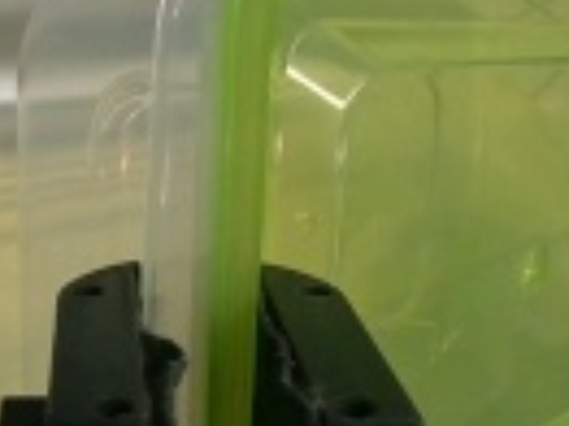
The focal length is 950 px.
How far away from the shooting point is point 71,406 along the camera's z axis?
76mm

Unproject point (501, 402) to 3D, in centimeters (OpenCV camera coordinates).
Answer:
(4.3, 3.8, 19.7)

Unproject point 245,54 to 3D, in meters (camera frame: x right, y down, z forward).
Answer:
(-0.004, -0.014, 0.090)

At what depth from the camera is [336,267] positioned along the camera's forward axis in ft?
0.559

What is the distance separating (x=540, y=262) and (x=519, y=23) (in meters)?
0.046

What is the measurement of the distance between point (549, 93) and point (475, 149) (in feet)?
0.064

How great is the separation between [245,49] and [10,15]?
0.140 metres

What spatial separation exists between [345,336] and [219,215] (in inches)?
0.66

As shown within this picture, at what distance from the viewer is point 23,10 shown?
21.7 centimetres

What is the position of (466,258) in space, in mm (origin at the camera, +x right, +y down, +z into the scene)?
(33, 9, 188)

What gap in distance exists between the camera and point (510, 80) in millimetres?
185

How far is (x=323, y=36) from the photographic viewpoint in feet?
0.520

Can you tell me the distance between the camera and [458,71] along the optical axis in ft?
0.584

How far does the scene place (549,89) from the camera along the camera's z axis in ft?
0.626

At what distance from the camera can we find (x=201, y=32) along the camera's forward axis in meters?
0.090

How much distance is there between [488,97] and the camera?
0.600 feet
